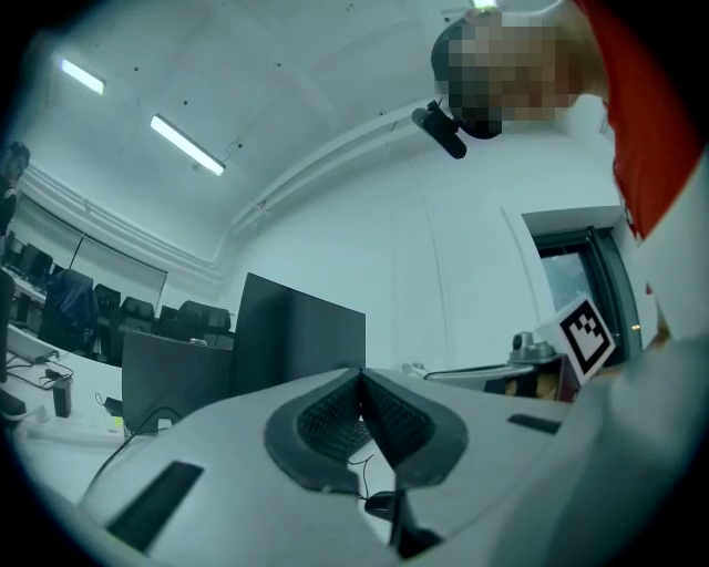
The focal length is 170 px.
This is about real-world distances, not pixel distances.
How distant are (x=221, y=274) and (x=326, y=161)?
278.4cm

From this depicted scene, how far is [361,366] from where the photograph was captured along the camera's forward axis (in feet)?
2.467

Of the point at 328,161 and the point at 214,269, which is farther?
the point at 214,269

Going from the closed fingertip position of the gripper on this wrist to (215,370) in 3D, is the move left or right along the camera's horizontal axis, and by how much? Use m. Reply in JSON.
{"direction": "left", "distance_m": 0.372}

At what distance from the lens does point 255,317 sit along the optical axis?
40.1 centimetres

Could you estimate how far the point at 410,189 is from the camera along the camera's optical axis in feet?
4.239

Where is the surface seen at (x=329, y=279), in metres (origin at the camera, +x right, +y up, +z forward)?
(-0.220, 0.035, 1.413)

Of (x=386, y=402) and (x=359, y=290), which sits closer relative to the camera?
(x=386, y=402)

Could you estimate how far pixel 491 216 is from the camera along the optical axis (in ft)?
2.884

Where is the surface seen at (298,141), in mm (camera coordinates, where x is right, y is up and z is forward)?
(-774, 1953, 1802)

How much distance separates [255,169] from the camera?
2107 mm

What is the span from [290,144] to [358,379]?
9.176 ft

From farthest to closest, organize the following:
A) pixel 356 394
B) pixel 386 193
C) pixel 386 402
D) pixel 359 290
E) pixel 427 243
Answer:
pixel 386 193
pixel 359 290
pixel 427 243
pixel 356 394
pixel 386 402

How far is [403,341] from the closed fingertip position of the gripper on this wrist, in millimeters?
928

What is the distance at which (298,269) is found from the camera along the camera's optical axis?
1688 mm

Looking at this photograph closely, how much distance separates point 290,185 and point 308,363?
2.228 metres

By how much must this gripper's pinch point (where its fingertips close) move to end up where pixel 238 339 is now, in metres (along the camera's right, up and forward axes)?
(-0.295, -0.084, 0.241)

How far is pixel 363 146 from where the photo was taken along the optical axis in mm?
1409

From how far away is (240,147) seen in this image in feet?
5.704

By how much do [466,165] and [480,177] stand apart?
0.654 feet

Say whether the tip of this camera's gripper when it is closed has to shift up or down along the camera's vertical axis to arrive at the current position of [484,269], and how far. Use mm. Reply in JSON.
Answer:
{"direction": "up", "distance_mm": 135}

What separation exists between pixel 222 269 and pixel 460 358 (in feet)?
12.223

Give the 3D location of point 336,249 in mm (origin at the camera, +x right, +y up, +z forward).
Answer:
(-173, 311, 1494)

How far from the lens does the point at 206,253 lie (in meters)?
2.331

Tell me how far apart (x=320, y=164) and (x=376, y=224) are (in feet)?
3.616

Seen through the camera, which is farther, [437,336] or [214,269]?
[214,269]

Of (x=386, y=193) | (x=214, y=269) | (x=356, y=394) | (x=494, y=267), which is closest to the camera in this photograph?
(x=356, y=394)
